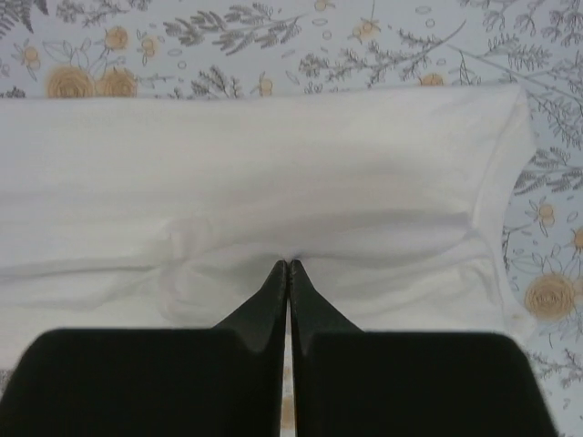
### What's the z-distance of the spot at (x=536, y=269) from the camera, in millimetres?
287mm

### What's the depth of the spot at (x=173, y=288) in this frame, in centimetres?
29.6cm

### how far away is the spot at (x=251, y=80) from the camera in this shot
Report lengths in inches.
11.1in

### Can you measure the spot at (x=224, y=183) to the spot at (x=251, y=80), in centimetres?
8.4cm

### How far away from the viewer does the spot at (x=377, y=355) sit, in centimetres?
3.2cm

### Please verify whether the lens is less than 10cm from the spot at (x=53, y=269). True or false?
false

